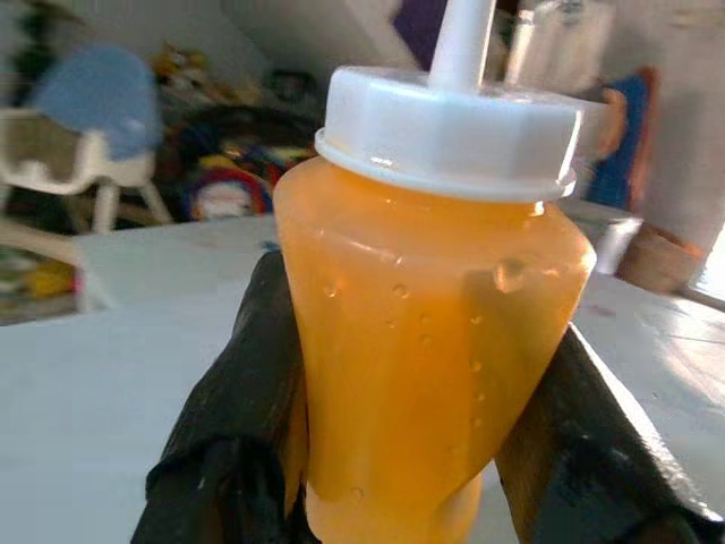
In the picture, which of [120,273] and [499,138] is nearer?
[499,138]

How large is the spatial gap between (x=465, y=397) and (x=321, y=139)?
0.040 m

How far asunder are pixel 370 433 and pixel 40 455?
201mm

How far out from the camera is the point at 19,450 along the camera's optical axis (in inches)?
7.81

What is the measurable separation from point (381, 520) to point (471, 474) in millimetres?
18

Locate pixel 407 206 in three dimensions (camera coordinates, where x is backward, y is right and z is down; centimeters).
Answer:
(-5.8, 0.6, -0.8)

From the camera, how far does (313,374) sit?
6.4cm

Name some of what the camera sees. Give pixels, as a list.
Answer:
- orange sauce bottle (425, 329)

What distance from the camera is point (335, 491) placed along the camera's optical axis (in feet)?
0.240

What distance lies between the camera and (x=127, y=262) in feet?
3.133

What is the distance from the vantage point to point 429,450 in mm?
66

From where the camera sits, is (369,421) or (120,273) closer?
(369,421)

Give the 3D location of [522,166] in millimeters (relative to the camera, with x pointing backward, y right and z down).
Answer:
(-57, 20, -12)

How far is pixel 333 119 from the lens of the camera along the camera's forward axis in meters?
0.062

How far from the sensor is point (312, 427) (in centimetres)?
6.8

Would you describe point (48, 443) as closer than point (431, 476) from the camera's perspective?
No

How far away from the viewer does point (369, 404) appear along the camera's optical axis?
0.063 meters
